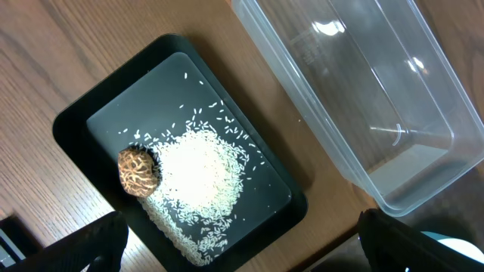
approach-axis distance from the fingertips to the black tray seen at (107,112)	0.223 metres
the black tray seen at (107,112) sideways correction	Left 0.175 metres
